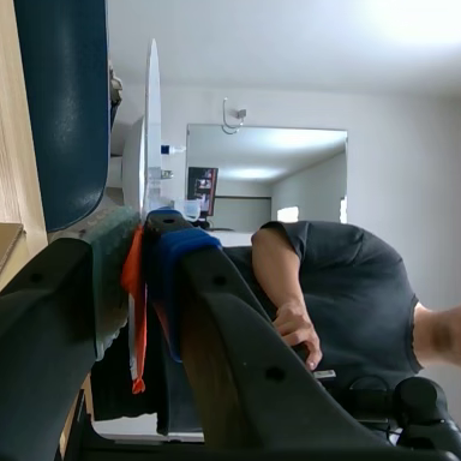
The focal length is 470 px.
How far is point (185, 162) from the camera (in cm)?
254.7
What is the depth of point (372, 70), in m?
2.200
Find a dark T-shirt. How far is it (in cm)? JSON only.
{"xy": [360, 297], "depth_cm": 100.0}
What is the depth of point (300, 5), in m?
1.692
